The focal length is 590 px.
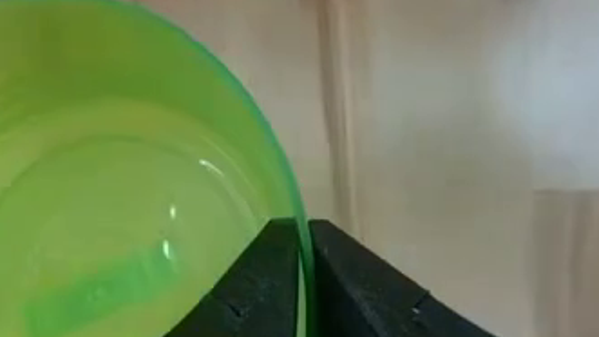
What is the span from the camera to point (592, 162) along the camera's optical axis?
173mm

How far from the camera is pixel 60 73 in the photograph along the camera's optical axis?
13.5 centimetres

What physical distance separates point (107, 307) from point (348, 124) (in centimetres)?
9.2

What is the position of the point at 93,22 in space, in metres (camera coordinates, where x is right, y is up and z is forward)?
(-0.046, 0.032, 0.124)

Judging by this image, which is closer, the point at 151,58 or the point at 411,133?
the point at 151,58

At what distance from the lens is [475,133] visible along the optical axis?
0.180m

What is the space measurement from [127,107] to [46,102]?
0.021 meters

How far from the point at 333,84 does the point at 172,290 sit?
0.085 m

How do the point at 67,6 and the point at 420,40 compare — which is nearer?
the point at 67,6

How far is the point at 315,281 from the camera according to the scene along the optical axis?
0.303ft

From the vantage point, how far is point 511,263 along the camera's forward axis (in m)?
0.178

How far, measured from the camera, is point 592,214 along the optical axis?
173mm

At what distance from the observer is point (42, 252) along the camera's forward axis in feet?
0.483

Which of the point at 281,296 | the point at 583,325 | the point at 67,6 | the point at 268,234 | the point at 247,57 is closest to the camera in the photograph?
the point at 281,296

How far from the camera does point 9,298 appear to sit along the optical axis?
14.7 cm

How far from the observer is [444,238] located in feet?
0.599

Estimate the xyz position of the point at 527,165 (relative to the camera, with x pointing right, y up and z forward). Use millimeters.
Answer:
(66, 1, 177)

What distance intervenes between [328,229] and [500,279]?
0.315 feet

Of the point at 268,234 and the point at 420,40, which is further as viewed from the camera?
the point at 420,40

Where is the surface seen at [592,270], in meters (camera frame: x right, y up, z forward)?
(0.081, -0.028, 0.173)

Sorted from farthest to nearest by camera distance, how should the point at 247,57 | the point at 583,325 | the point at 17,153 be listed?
the point at 247,57
the point at 583,325
the point at 17,153

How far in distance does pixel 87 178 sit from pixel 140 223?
1.8 cm

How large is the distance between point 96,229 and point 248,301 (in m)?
0.086
